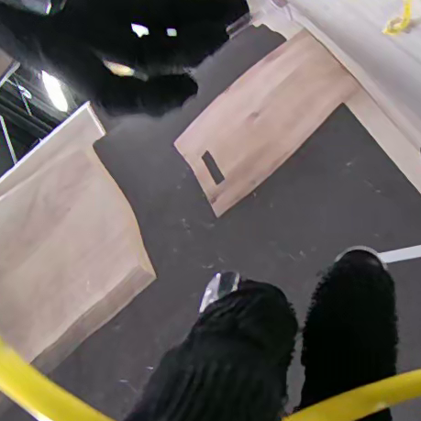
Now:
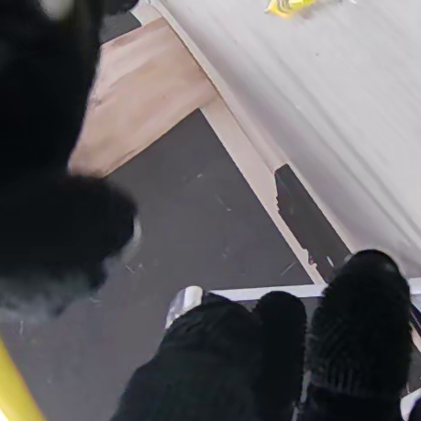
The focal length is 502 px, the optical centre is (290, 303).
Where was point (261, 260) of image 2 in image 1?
[414, 234]
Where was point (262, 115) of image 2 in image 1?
[404, 89]
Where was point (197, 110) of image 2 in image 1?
[342, 104]
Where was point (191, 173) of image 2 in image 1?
[340, 164]
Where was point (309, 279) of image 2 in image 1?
out of view
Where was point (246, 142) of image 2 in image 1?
[390, 125]
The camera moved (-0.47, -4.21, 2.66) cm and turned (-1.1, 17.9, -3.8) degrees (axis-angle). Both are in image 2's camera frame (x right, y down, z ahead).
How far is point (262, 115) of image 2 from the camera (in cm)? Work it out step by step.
Same point in image 1: (404, 89)
Lens distortion: small
With the camera's turn undone = (404, 89) rotated by (1.1, -17.9, 3.8) degrees = (260, 86)
Parallax in y = 86 - 115 = -29 px
Pixels from centre = 86 - 303 = -217 px
Depth = (focal length * move down - pixels from centre * move ahead) / parallax = (502 * (-4.21) - (-217) * 2.66) / (-29) = (-2113.42 - (-577.22)) / (-29) = -1536.2 / (-29) = 53.0 cm
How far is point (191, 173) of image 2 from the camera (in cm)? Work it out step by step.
Same point in image 1: (340, 164)
Lens distortion: small
With the camera's turn undone = (340, 164) rotated by (1.1, -17.9, 3.8) degrees = (191, 150)
Parallax in y = 150 - 173 = -23 px
Pixels from centre = 150 - 303 = -153 px
Depth = (focal length * move down - pixels from centre * move ahead) / parallax = (502 * (-4.21) - (-153) * 2.66) / (-23) = (-2113.42 - (-406.98)) / (-23) = -1706.44 / (-23) = 74.2 cm
